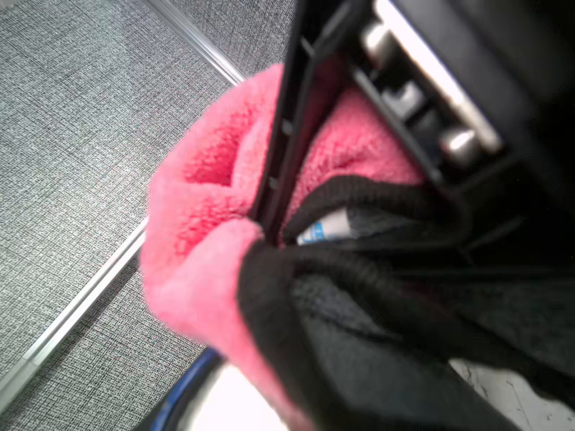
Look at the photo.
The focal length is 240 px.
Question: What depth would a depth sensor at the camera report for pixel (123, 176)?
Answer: Roughly 21.9 in.

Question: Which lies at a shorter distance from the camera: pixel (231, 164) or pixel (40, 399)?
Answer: Pixel (231, 164) sits closer.

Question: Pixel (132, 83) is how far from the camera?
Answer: 23.8 in, roughly.

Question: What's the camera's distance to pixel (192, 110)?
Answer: It's roughly 25.8 in from the lens.

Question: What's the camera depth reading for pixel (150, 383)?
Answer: Around 2.9 in.

